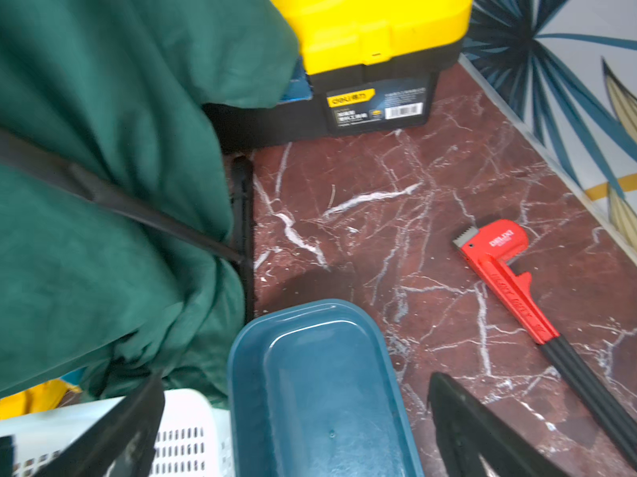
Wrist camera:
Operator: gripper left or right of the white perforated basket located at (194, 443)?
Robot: right
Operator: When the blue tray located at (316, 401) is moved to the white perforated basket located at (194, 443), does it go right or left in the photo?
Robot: left
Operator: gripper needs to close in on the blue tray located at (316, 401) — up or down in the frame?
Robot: down
